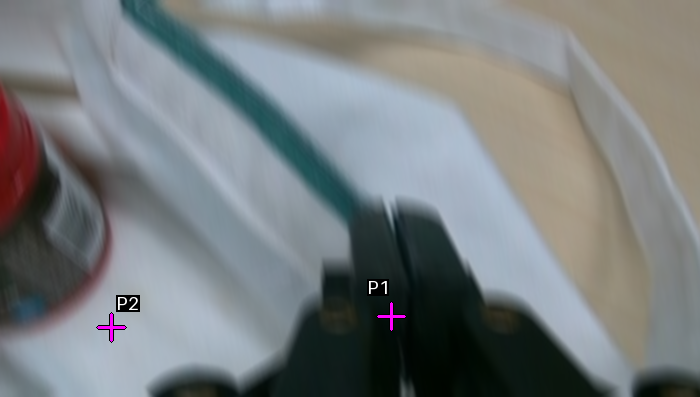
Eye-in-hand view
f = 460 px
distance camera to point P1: 0.077 m.
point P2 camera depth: 0.162 m.
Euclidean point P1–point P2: 0.129 m.
